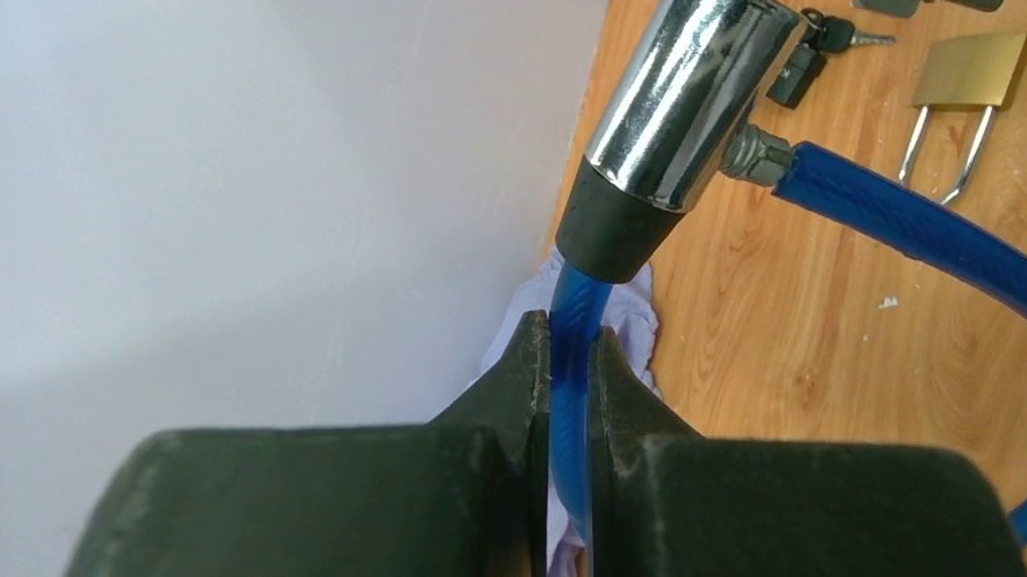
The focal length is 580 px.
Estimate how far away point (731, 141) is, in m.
0.110
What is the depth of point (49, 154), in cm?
51.3
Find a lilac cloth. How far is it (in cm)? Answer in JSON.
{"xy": [630, 315], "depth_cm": 56.5}
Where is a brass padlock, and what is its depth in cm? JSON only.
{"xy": [971, 62], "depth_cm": 36.5}
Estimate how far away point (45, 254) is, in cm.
51.6
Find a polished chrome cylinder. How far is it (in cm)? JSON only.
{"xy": [722, 35], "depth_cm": 9.5}
